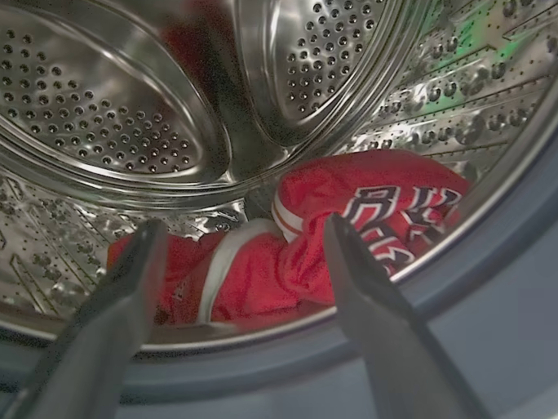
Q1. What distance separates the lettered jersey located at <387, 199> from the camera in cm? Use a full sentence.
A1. The camera is separated from the lettered jersey located at <387, 199> by 25.7 cm.

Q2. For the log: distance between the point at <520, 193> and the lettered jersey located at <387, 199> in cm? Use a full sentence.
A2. A straight line from the point at <520, 193> to the lettered jersey located at <387, 199> would be 7.1 cm long.

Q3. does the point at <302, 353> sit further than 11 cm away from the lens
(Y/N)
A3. Y.

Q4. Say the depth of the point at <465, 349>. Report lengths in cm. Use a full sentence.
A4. The estimated depth of the point at <465, 349> from the camera is 19.5 cm.

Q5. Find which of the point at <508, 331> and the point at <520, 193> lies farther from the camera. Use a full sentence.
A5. Between the point at <508, 331> and the point at <520, 193>, the object deeper in the scene is the point at <520, 193>.

